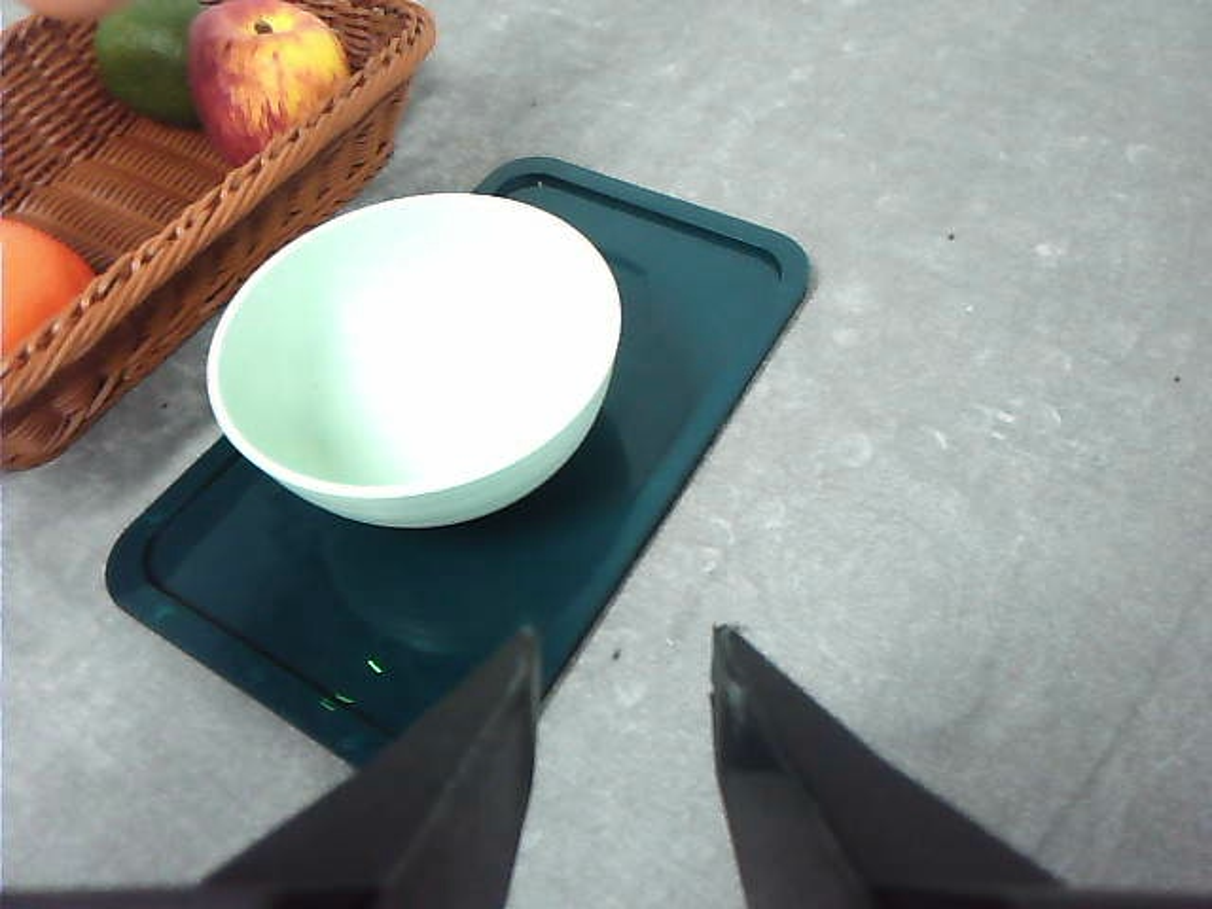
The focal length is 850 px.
Prompt: Which direction would be a mistaken instruction for sliding from the apple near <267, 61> over to the orange near <44, 273> in this image, left or right?
Response: right

Prompt: To drag the apple away from the orange near <44, 273>, should I pull it rightward in the picture?
Response: yes

Prompt: Would the green bowl near <409, 368> have to move rightward in the picture to reach its centre?
Response: yes

